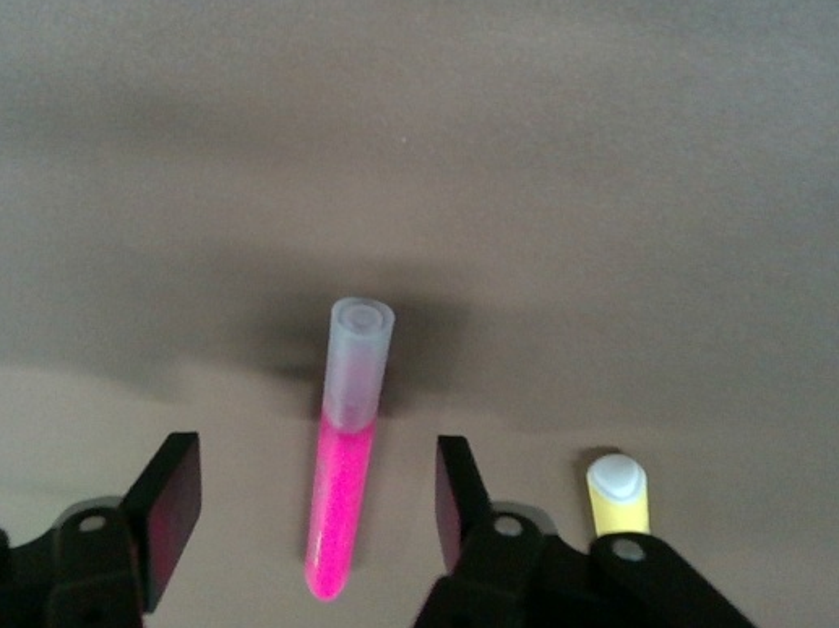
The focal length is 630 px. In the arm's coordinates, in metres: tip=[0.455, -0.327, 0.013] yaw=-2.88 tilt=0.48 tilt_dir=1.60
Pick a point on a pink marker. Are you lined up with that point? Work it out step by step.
Pink marker: at (338, 505)
Where the gripper would land: (324, 444)
Gap right in the image ≈ 0.003 m
Gap up in the image ≈ -0.029 m
Image right, in the arm's axes = (cos(yaw), sin(yaw)) = (cos(-2.88), sin(-2.88)) = (-0.966, -0.259)
Image up, in the arm's axes = (-sin(yaw), cos(yaw)) = (0.259, -0.966)
Move = gap right × image right + gap up × image up = 0.003 × (-0.966, -0.259) + (-0.029) × (0.259, -0.966) = (-0.010, 0.027) m
Goal = tip + move = (0.455, -0.327) + (-0.010, 0.027) = (0.445, -0.300) m
Length of the move = √((-0.010)² + 0.027²) = 0.029 m
Lined up (within 0.02 m)? 0.029 ≥ 0.02, so no
